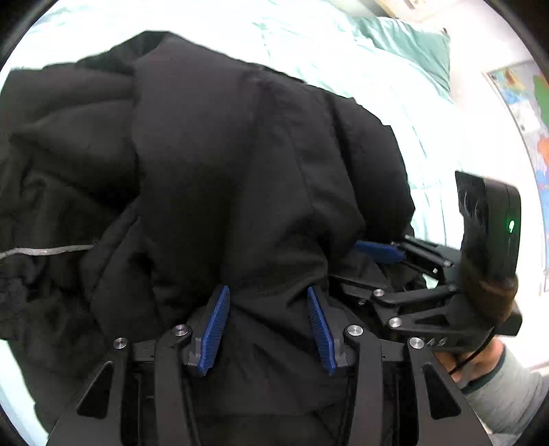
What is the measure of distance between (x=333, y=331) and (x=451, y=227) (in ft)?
1.542

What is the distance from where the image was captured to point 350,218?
0.384 feet

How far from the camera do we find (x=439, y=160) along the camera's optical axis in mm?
355

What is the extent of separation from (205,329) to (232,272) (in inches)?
1.36

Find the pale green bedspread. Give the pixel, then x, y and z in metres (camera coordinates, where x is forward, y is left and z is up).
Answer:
(347, 58), at (0.350, -0.180, 0.411)

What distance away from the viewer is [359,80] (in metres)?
0.350

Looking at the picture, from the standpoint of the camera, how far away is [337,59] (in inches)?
12.81

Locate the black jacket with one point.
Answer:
(213, 165)

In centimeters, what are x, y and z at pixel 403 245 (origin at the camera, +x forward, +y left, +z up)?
(14.4, -10.5, -1.0)

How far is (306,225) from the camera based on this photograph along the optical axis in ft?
0.339

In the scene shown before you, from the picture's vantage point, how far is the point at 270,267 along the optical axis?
0.100 m

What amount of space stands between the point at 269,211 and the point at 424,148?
1.531ft

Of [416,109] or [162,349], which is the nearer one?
[162,349]

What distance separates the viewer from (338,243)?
0.381ft

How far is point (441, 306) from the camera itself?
0.325 ft

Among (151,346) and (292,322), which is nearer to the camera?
(151,346)

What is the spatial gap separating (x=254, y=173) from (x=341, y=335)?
82 mm

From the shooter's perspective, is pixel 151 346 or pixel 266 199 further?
pixel 266 199

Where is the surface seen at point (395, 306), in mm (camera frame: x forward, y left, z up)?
(98, -70, -41)
